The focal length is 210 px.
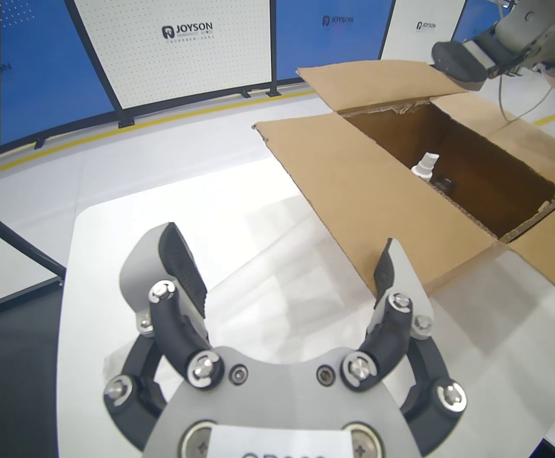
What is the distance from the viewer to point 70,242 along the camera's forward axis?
104.5cm

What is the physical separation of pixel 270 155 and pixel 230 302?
142.1 cm

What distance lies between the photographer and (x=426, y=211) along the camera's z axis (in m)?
0.17

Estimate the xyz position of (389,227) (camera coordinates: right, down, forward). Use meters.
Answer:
(0.077, -0.001, 0.148)

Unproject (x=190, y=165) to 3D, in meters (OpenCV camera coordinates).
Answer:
(-0.665, -0.455, 1.466)

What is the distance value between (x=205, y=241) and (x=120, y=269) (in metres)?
0.13

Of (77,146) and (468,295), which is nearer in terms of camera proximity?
(468,295)

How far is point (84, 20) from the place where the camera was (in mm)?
1230

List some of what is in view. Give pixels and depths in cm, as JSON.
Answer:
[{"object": "box", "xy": [368, 195], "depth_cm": 17.0}, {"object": "spray bottle", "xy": [424, 167], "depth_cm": 24.9}]

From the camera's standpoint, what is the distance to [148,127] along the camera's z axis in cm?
178.3

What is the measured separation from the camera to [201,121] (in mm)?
1866

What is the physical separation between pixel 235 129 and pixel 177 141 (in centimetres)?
48.9

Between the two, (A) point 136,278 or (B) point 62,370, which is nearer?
(A) point 136,278

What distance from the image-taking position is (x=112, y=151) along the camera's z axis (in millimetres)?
1559

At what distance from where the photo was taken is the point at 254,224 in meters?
0.36

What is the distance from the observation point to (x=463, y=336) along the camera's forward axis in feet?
0.82

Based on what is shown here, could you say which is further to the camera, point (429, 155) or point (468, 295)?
point (468, 295)

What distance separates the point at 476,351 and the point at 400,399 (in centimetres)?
12.2
